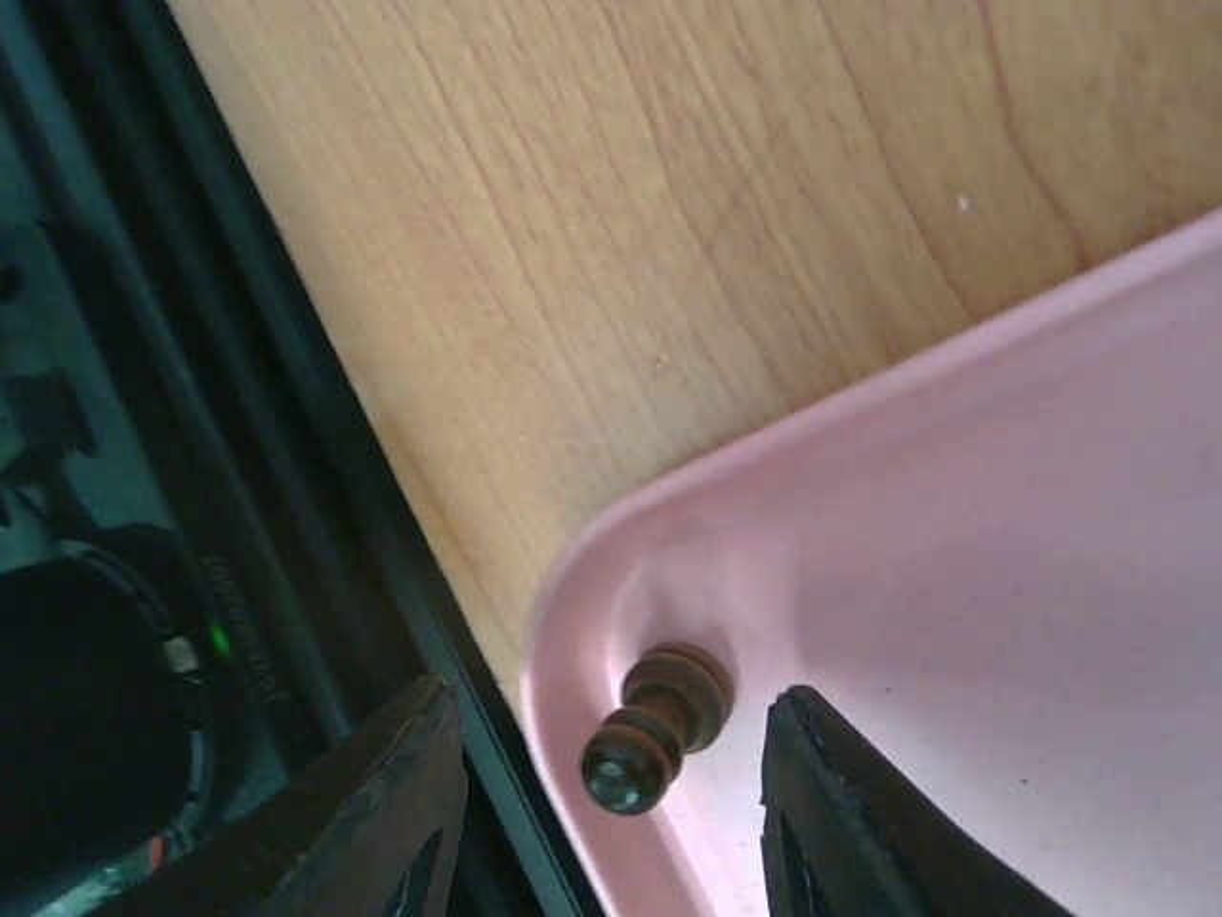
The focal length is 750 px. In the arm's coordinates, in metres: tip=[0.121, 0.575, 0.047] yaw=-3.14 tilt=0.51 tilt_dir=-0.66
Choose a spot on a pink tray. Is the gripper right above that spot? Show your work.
Pink tray: pixel (969, 545)
Spot straight below the gripper: (624, 718)
Offset right in the image ~ 0.039 m
Offset up in the image ~ 0.023 m
Image right, in the arm's axes = (cos(yaw), sin(yaw)) = (cos(-3.14), sin(-3.14)) = (-1.000, -0.002)
Image up, in the arm's axes = (-sin(yaw), cos(yaw)) = (0.002, -1.000)
Move = offset right * image right + offset up * image up = 0.039 * (-1.000, -0.002) + 0.023 * (0.002, -1.000) = (-0.039, -0.023) m
Target = tip + move = (0.121, 0.575) + (-0.039, -0.023) = (0.082, 0.552) m
Distance to move = sqrt((-0.039)**2 + (-0.023)**2) = 0.045 m
Lined up (within 0.02 m)? 0.045 >= 0.02, so no
